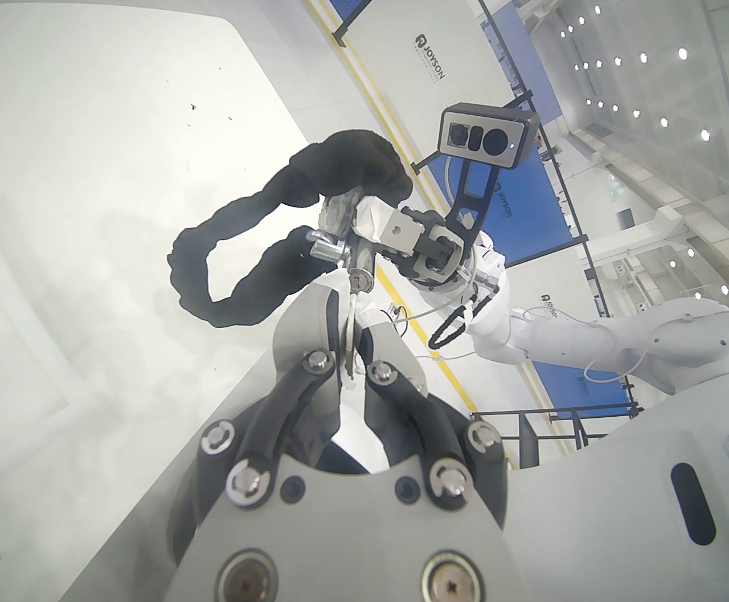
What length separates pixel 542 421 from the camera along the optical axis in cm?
397.8

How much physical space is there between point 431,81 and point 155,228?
115.94 inches

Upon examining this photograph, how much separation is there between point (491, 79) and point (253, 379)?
2.977 m

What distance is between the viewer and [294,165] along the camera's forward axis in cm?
14.0

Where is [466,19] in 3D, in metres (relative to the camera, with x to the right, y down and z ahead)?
(0.906, -2.276, 2.021)

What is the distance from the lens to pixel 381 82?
2.580 metres

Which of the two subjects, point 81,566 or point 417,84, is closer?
point 81,566

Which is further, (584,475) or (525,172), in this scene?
(525,172)

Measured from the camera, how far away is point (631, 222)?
385.4 cm

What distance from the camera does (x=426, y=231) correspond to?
181 mm

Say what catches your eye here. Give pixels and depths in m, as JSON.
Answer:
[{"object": "key", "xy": [347, 341], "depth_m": 0.118}, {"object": "keyhole", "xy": [360, 281], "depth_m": 0.156}]

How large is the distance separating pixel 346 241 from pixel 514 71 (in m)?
3.008

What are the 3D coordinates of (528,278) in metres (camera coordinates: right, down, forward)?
(2.041, -0.264, 3.137)

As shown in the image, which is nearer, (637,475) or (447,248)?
(447,248)

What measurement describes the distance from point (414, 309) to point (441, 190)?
5.359 ft

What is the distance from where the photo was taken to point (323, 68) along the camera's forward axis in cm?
217.2

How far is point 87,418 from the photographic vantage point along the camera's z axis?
10.53 inches

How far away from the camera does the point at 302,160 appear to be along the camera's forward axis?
0.138 metres
